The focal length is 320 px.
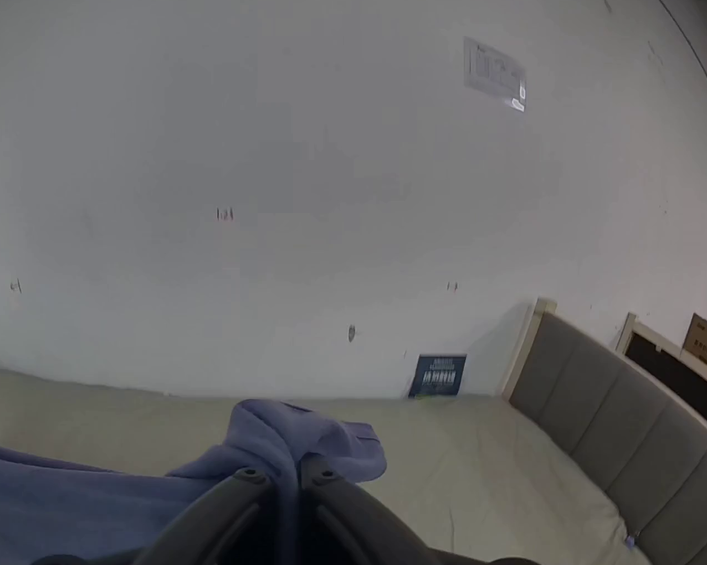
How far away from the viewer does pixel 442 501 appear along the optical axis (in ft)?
1.641

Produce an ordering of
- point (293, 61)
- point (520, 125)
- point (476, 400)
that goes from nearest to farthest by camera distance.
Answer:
point (293, 61)
point (520, 125)
point (476, 400)

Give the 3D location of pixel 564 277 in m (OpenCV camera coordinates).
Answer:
(0.729, -0.037, 0.947)

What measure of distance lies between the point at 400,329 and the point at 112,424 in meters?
0.748

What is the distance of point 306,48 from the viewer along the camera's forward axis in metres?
0.596

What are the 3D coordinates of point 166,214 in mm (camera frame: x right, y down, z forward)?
(-403, -161, 603)

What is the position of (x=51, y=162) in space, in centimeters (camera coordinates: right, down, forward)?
(-68.9, -32.2, 47.7)

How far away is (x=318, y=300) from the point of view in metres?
0.746

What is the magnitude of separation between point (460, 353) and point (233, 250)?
687 millimetres

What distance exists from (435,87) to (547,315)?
0.696 metres

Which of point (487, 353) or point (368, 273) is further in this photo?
point (487, 353)

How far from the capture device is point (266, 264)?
2.271ft

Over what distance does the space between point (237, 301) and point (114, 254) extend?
32.1cm

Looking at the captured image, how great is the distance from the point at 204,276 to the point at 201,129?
13.24 inches

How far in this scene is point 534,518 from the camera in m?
0.452

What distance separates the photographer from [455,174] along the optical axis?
2.505 feet

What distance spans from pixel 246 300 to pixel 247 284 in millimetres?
41

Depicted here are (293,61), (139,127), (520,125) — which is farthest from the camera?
(520,125)

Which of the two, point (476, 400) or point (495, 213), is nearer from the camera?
point (495, 213)

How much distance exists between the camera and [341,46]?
2.017ft

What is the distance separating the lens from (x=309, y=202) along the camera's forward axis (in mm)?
687

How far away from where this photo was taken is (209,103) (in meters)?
0.571
